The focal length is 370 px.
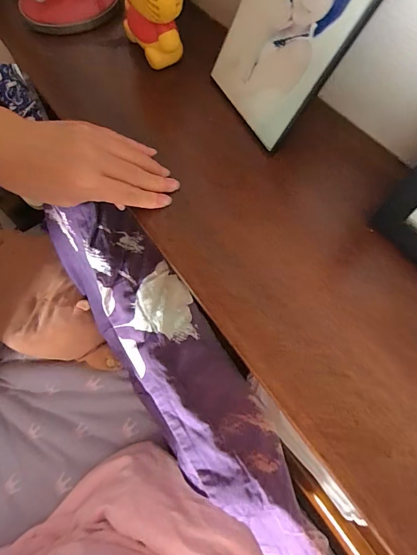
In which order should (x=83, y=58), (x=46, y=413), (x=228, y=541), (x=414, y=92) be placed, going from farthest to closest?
1. (x=46, y=413)
2. (x=228, y=541)
3. (x=83, y=58)
4. (x=414, y=92)

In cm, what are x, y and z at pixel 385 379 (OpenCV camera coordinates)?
(12.4, 6.8, 28.6)

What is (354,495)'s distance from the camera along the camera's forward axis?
0.878ft

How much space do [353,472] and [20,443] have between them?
746mm

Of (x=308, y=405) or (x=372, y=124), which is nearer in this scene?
(x=308, y=405)

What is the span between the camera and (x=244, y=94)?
13.61 inches

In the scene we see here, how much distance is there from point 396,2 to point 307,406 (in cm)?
30.7

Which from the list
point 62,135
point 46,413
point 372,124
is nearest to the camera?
point 62,135

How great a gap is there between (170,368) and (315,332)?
24.9 cm

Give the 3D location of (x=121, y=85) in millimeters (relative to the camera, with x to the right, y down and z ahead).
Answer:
(-122, -268, 462)

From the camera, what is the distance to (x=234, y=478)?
47.5 cm

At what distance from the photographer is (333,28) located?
25.5cm

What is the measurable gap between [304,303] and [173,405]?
0.257 m

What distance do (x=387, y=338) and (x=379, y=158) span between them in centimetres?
16.0

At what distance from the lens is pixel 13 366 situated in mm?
869

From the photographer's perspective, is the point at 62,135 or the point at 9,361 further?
the point at 9,361

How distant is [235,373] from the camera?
52.5 cm

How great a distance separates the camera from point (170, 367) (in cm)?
49.8

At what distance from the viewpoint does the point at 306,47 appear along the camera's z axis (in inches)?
10.88

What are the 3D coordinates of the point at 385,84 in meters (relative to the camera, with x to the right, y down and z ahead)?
(0.157, -0.173, 0.310)

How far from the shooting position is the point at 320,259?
317mm

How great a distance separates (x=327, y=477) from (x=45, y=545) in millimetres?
473

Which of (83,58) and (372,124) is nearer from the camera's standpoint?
(372,124)
